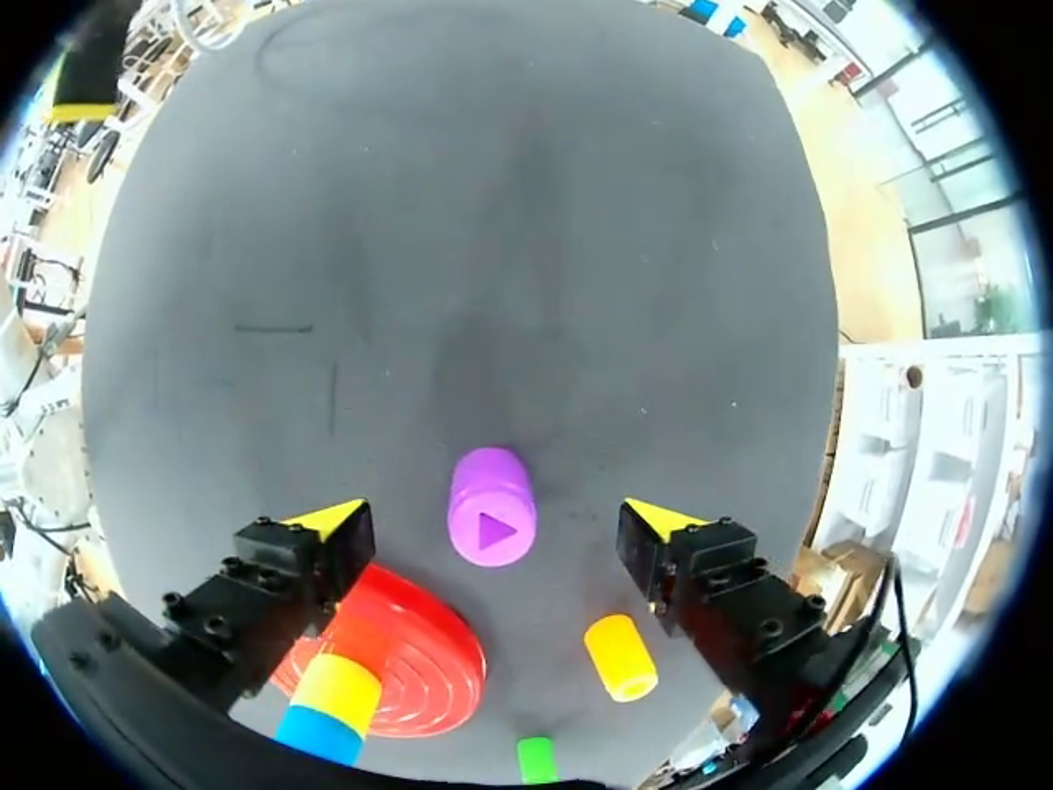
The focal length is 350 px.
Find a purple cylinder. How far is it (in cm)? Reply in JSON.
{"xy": [491, 506], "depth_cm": 11.2}
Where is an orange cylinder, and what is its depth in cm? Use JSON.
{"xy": [621, 655], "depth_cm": 13.7}
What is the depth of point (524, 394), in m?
0.16
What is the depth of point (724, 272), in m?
0.16
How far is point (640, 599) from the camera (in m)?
0.17
